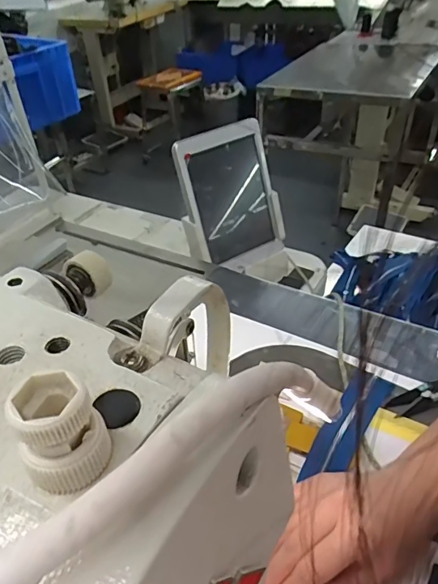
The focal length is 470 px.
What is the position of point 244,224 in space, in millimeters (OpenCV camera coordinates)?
(38, -104, 753)

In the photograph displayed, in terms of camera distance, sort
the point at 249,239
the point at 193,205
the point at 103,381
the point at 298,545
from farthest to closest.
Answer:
the point at 249,239 > the point at 193,205 > the point at 298,545 > the point at 103,381

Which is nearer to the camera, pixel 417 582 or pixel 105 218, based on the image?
pixel 417 582

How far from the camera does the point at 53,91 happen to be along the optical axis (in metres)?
1.342

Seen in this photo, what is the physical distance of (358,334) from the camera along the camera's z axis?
523 mm

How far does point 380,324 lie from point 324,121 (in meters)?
2.035

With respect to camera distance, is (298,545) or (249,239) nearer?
(298,545)

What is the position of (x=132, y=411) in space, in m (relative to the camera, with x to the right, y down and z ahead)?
(-0.022, 0.031, 0.118)

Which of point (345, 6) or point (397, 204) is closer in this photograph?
point (345, 6)

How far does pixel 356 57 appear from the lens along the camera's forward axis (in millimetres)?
2448

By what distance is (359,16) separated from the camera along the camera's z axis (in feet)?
7.935

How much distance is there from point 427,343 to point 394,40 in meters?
2.429

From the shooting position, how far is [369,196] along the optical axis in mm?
2555

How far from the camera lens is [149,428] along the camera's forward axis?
0.115 metres

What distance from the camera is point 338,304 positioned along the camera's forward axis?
21.95 inches

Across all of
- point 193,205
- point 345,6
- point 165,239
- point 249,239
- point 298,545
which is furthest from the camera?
point 345,6

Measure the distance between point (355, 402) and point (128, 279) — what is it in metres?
0.351

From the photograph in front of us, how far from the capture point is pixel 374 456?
39.5 cm

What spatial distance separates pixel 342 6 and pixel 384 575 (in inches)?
95.48

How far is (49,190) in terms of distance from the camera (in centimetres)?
96.8

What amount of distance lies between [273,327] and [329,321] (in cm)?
6.4

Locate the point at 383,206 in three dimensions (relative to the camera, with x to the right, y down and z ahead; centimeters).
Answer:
(93.4, -48.5, 279.4)

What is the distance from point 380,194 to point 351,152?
94.2 centimetres
